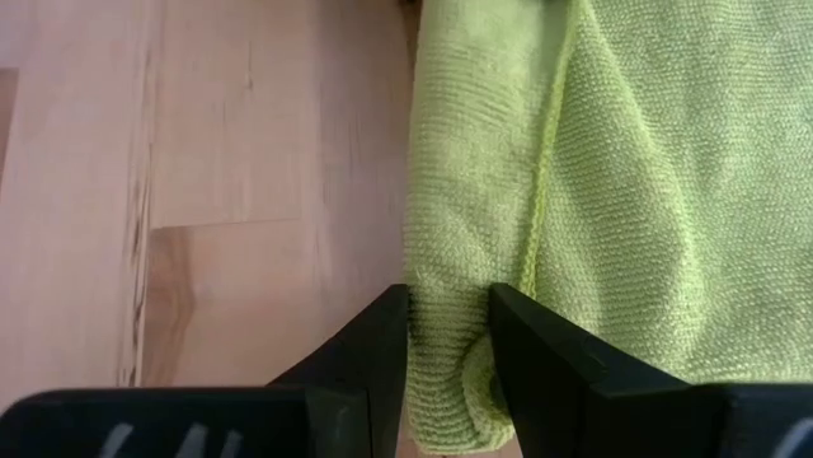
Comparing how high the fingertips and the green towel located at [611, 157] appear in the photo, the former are lower.
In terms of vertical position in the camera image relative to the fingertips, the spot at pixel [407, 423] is further down.
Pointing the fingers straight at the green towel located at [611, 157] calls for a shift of 4.9 cm right and 3.3 cm up.
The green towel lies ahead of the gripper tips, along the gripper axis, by 2.5 cm.
